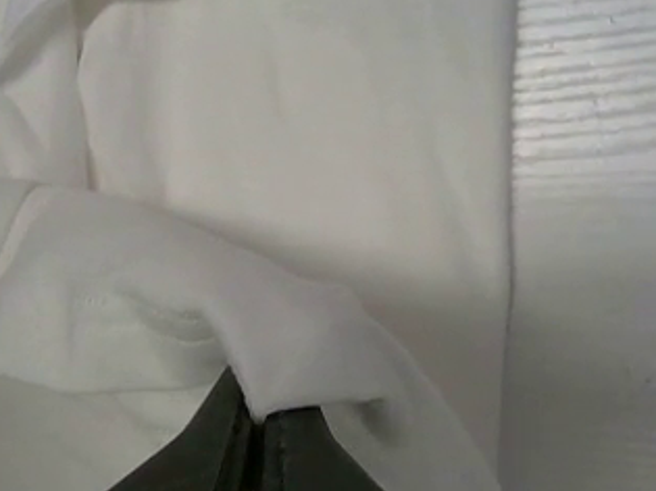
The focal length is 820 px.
[request] Is point x=67, y=304 less than 400 millimeters away from where the picture was taken? Answer in JSON.
[reply] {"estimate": true}
[request] How much extra distance from the camera does point x=44, y=489 have compared with point x=532, y=398? Report lengths in millimeters. Answer in JSON.
[reply] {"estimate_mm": 40}
[request] Which is the more distant of point x=96, y=356 and point x=557, y=456? Answer in JSON.
[reply] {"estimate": "point x=557, y=456"}
[request] From where this photo was taken, how far away is point x=538, y=308? Report lengths in millimeters. Answer in JSON.
[reply] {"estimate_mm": 226}
[request] What's the range from the camera to point x=307, y=300? Report lengths in millimeters. Answer in JSON.
[reply] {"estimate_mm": 155}
[request] Say how far point x=538, y=308 is from point x=532, y=398. Report lengths in millimeters. Answer in JSON.
[reply] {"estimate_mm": 25}
[request] Estimate how far point x=557, y=456 lies from point x=67, y=304 in the physical scene. Report lengths in millimeters. Answer in JSON.
[reply] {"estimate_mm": 139}
